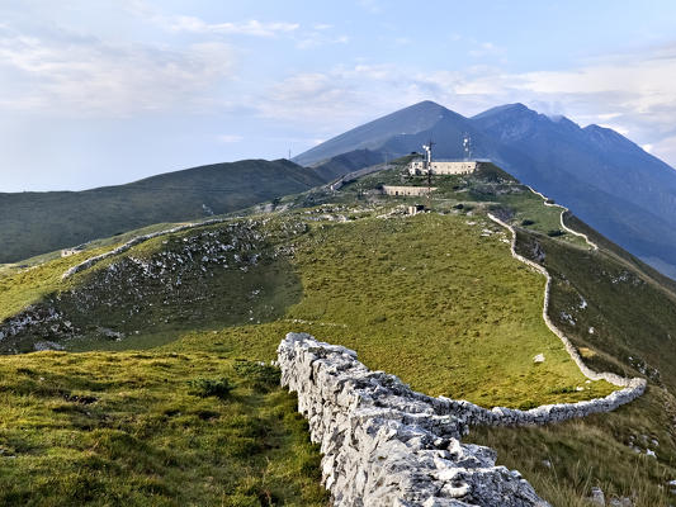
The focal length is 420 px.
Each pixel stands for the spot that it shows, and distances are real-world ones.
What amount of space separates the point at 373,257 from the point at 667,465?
179 feet

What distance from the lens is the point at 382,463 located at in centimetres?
1005

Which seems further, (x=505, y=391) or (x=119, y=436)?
(x=505, y=391)

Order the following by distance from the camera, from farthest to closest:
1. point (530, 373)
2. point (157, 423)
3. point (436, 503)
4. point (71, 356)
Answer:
1. point (530, 373)
2. point (71, 356)
3. point (157, 423)
4. point (436, 503)

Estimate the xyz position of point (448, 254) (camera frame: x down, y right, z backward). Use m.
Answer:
(0.16, 19.01, -72.39)

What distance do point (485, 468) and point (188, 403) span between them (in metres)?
16.4

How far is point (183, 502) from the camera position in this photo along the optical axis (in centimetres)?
1299

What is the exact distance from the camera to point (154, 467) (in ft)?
47.4

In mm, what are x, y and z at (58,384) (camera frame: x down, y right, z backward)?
(6687, -14186, -20935)

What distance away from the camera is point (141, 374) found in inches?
1003

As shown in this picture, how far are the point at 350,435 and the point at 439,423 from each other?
283 centimetres

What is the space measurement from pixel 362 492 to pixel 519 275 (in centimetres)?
5606

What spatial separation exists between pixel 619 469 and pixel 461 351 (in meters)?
24.6

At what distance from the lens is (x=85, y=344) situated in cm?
4755

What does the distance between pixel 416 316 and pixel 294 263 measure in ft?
92.1

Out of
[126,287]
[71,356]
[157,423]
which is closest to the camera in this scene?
[157,423]

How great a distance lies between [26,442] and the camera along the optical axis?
45.9 feet

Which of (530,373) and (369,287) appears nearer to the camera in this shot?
(530,373)

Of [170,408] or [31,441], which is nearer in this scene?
[31,441]

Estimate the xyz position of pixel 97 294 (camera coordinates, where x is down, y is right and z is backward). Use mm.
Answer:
(5623, -32660, -55918)

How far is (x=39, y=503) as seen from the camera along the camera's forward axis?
1102 centimetres

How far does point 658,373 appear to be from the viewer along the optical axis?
50069mm

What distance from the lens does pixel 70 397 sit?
19.7m
